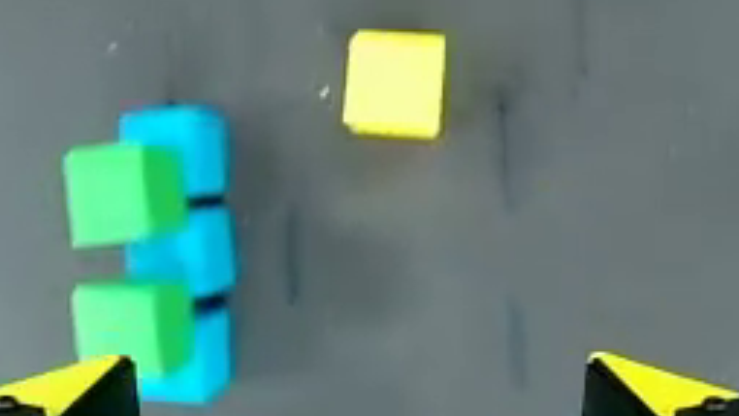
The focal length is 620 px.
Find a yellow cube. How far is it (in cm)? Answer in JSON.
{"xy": [397, 82], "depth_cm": 20.2}
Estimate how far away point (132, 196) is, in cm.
17.7
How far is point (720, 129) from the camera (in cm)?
21.9
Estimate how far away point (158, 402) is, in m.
0.23
